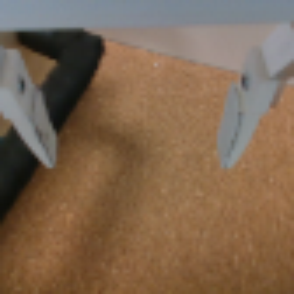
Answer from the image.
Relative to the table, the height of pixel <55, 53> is 5.8 inches.
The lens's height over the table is 14.4 inches.
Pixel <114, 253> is 0.0 inches above the table.
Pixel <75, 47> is 6.2 inches above the table.
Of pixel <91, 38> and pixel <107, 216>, pixel <107, 216> is lower.
